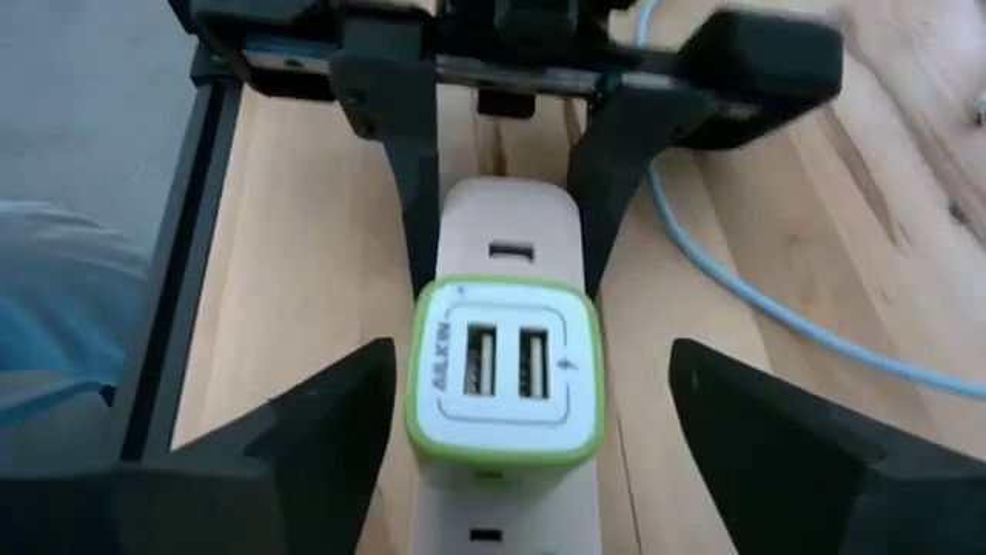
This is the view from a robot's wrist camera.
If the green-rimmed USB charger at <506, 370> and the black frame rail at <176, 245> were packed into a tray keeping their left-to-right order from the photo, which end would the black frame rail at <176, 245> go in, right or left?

left

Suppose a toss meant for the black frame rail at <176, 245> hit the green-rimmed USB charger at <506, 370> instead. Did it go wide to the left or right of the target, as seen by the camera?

right

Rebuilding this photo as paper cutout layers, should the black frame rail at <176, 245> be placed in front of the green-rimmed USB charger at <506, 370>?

no

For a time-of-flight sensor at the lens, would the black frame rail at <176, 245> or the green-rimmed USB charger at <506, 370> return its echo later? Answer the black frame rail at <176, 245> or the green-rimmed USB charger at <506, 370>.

the black frame rail

